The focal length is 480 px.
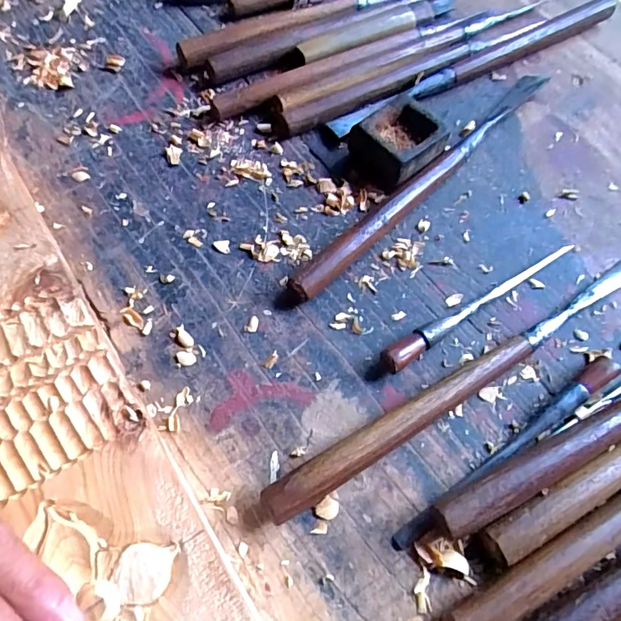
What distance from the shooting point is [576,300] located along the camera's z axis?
283 mm

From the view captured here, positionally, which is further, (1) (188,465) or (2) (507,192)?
(2) (507,192)

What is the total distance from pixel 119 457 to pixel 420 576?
148 millimetres

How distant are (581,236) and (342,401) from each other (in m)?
0.194

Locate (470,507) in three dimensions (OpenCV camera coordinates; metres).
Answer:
(0.073, 0.090, 0.217)

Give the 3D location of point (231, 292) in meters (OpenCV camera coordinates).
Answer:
(-0.047, -0.011, 0.283)

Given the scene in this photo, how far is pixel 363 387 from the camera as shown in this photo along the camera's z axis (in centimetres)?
26.1

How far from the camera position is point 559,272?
0.295 meters

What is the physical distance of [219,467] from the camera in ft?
0.784

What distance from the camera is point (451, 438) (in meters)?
0.252

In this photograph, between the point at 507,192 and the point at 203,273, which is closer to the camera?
the point at 203,273

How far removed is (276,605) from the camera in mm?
215

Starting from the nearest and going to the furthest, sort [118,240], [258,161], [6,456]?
1. [6,456]
2. [118,240]
3. [258,161]

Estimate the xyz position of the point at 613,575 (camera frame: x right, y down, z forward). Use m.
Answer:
(0.136, 0.119, 0.215)

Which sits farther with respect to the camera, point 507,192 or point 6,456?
point 507,192

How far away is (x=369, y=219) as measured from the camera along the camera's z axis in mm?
290

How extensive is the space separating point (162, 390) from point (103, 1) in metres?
0.344

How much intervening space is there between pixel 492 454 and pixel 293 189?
20.1 centimetres

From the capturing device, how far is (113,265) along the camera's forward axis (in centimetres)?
28.6

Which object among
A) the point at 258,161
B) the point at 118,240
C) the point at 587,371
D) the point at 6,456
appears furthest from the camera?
the point at 258,161

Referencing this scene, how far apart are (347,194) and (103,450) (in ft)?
0.676

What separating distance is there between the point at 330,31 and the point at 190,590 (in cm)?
37.5

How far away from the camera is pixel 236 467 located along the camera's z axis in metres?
0.240
